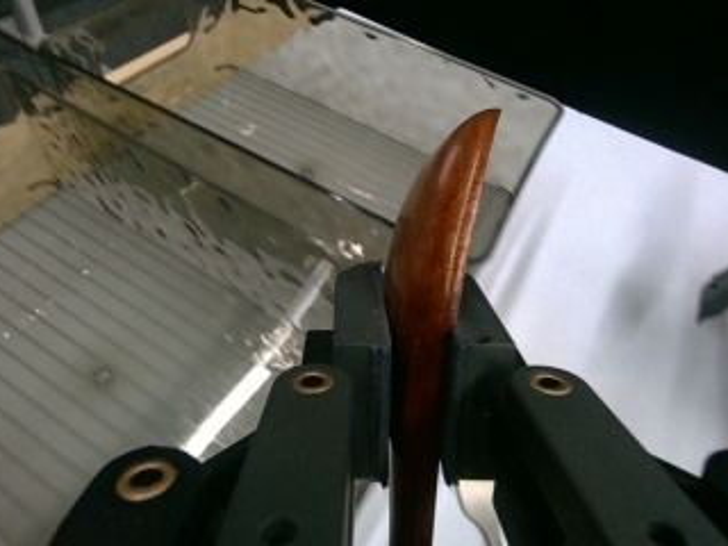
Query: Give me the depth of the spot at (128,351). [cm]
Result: It's roughly 24.0 cm from the lens.
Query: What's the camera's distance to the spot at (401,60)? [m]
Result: Its depth is about 0.328 m.
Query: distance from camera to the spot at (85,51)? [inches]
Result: I'd estimate 11.2 in.
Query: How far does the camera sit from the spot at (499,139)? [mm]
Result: It's 330 mm away.
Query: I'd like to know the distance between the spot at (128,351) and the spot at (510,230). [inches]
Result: Close to 9.5 in.
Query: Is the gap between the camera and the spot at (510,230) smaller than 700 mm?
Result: yes
